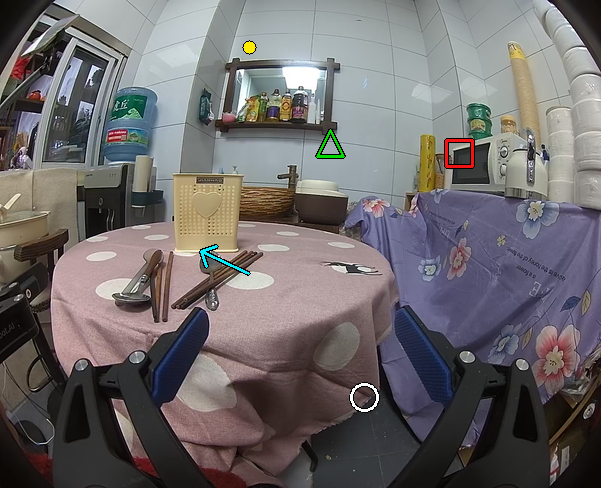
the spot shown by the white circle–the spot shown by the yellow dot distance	1956 millimeters
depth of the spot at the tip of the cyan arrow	427 millimeters
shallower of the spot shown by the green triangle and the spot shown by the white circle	the spot shown by the white circle
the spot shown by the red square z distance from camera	900 millimeters
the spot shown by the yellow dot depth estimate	1201 millimeters
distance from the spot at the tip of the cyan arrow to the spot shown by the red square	1197 millimeters
